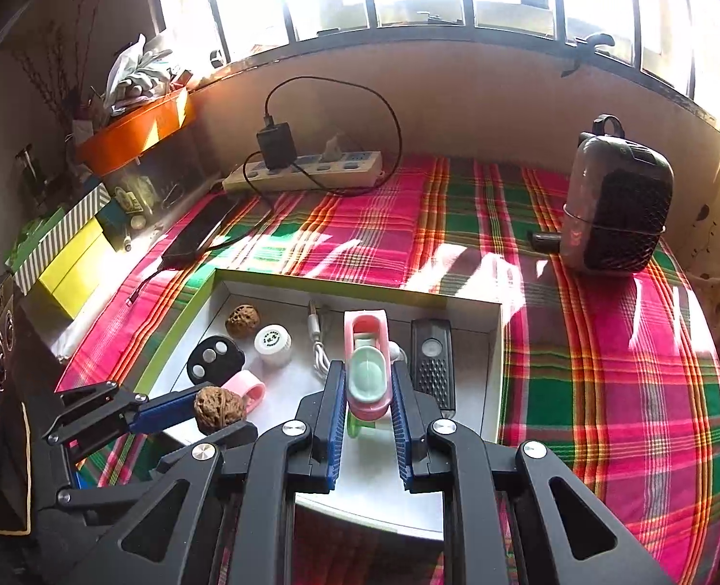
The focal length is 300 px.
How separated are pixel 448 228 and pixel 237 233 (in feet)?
0.840

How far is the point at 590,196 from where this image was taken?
6.83 inches

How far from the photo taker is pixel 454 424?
3.04 inches

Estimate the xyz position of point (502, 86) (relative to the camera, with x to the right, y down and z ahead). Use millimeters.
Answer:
(203, -297, 313)

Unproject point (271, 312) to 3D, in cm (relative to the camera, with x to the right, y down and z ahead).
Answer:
(-7.7, 1.7, 24.9)

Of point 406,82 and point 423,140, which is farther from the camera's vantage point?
point 423,140

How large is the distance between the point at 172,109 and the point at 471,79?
49.4 cm

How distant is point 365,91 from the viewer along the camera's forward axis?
385 mm

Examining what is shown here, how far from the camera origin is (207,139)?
1.644 ft

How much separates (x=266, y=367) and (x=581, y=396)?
23.3cm

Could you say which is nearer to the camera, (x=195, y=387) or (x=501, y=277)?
(x=195, y=387)

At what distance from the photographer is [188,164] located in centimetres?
48.9

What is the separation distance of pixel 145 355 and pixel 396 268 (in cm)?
26.5

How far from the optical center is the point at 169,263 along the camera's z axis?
1.091 feet

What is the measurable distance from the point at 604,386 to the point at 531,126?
377 millimetres

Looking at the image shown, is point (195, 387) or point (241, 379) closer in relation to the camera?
point (195, 387)

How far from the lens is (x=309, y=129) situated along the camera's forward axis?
0.454 meters

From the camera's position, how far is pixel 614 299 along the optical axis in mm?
203

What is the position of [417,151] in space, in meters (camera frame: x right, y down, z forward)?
(0.093, -0.228, 0.437)

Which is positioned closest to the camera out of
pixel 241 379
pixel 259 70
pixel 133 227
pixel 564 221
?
pixel 241 379

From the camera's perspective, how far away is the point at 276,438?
7.3 cm

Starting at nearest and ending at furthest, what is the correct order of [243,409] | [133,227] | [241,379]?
[243,409] < [241,379] < [133,227]

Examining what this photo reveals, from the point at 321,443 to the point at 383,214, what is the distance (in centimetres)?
28.5
